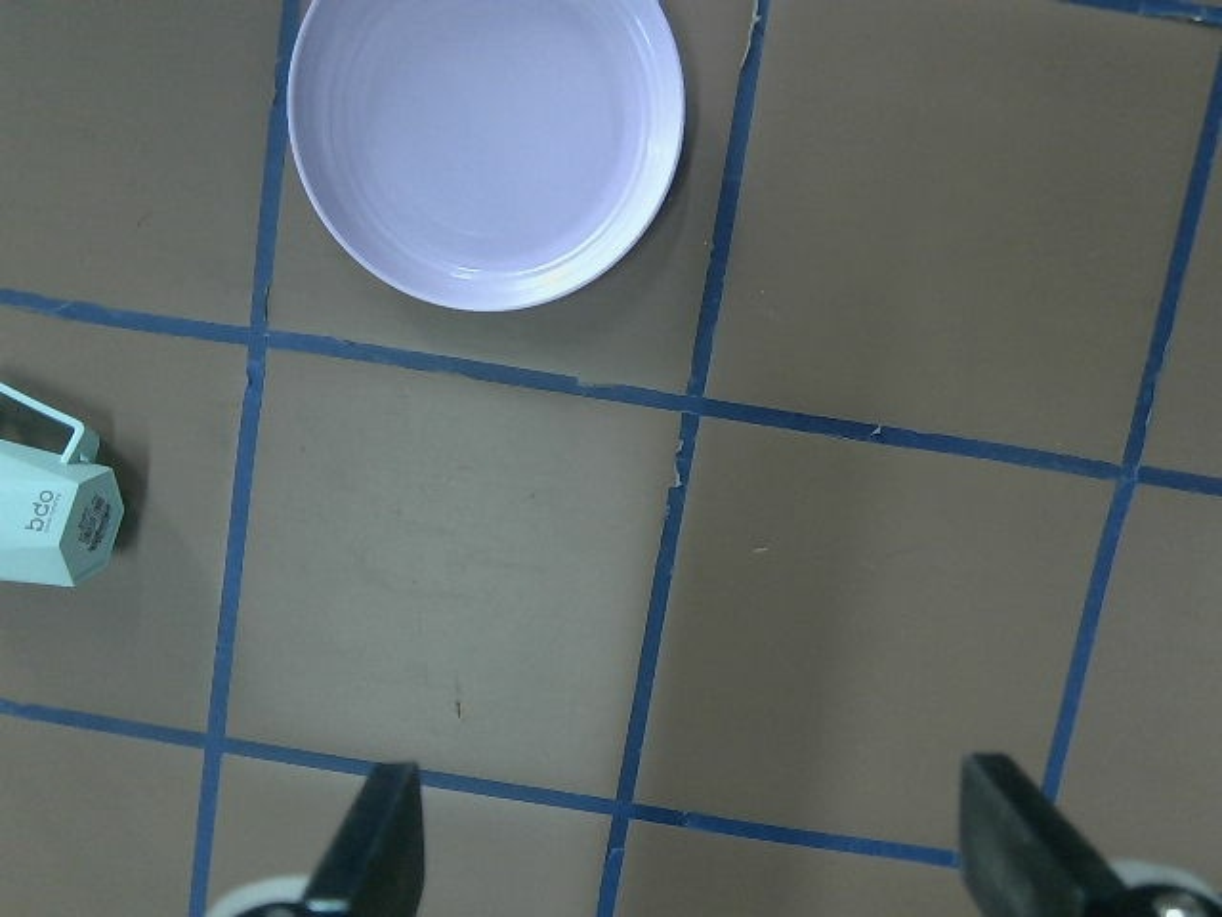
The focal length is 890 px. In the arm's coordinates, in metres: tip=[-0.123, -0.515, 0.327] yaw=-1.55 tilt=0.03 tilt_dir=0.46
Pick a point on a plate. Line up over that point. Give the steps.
Plate: at (485, 144)
Spot straight below the gripper: (651, 514)
Offset right in the image ~ -0.084 m
Offset up in the image ~ 0.200 m
Image right, in the arm's axes = (cos(yaw), sin(yaw)) = (cos(-1.55), sin(-1.55)) = (0.021, -1.000)
Image up, in the arm's axes = (-sin(yaw), cos(yaw)) = (1.000, 0.021)
Move = offset right * image right + offset up * image up = -0.084 * (0.021, -1.000) + 0.200 * (1.000, 0.021) = (0.198, 0.088) m
New position = tip + move = (-0.123, -0.515) + (0.198, 0.088) = (0.075, -0.427) m
Length of the move = sqrt(0.198**2 + 0.088**2) = 0.217 m
Lined up already (within 0.02 m)? 0.217 >= 0.02, so no
